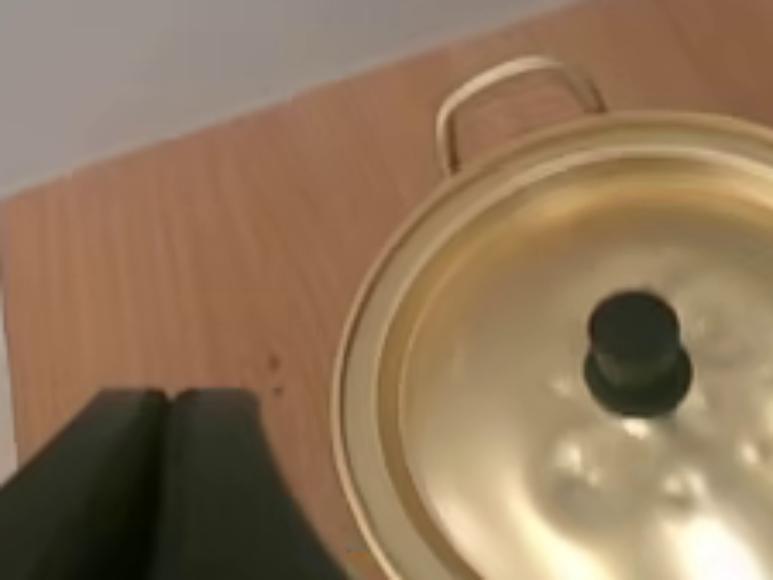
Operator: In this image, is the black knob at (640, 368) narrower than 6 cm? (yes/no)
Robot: Yes.
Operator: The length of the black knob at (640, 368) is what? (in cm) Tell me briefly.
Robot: Roughly 3.3 cm at its longest.
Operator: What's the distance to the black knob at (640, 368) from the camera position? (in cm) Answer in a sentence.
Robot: It's roughly 33.2 cm from the lens.
